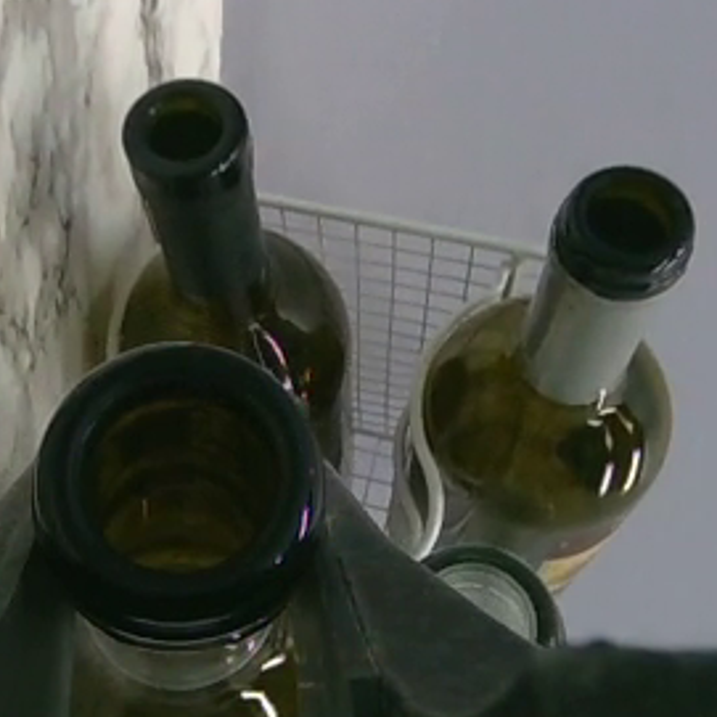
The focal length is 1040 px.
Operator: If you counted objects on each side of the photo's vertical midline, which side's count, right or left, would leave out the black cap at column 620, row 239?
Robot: left
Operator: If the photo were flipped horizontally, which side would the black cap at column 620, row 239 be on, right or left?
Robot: left
